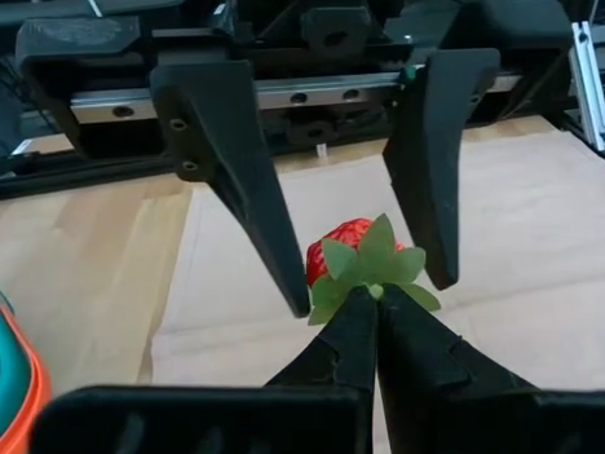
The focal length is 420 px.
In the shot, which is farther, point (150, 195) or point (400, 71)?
point (150, 195)

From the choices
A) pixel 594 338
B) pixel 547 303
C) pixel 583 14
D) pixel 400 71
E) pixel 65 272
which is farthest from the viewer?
pixel 583 14

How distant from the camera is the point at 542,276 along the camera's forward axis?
32.3 cm

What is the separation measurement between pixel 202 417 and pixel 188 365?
0.980 ft

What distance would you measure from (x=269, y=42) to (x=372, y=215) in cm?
28.9

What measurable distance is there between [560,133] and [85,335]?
0.547 metres

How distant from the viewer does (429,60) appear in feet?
0.457

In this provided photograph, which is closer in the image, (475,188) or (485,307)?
(485,307)

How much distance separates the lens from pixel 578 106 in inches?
19.36

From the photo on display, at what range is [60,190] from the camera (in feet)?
1.795

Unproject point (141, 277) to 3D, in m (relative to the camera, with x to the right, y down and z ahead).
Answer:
(-0.147, 0.047, 0.398)

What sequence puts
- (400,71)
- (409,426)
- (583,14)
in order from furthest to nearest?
1. (583,14)
2. (400,71)
3. (409,426)

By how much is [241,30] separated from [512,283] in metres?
0.283

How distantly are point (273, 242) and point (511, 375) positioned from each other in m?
0.079

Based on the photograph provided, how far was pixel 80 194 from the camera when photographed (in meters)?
0.534

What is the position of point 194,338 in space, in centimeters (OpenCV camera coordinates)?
(-8.3, 8.6, 33.1)

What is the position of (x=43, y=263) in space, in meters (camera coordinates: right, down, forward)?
(-0.258, 0.036, 0.439)

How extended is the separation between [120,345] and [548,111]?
0.556m

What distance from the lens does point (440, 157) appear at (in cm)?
14.1

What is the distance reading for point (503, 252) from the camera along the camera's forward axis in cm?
35.0

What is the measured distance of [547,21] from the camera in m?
0.148

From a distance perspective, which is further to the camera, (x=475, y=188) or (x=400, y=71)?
(x=475, y=188)

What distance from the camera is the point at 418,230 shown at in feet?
0.509
